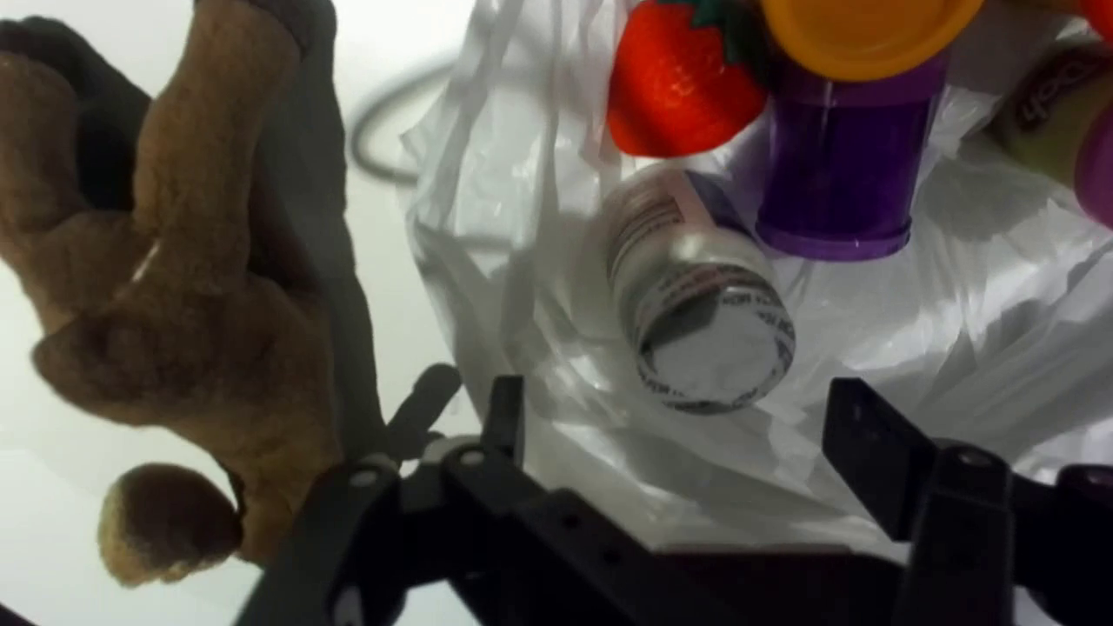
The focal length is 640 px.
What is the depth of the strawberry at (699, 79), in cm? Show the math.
True span ≈ 4.1 cm
Endpoints: (610, 79), (765, 79)
Span in the image = 765 - 610 = 155 px
Distance = focal length · true span / span in the image = 640 · 4.1 / 155 = 16.9 cm
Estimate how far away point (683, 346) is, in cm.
15.6
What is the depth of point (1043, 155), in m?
0.187
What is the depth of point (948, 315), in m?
0.244
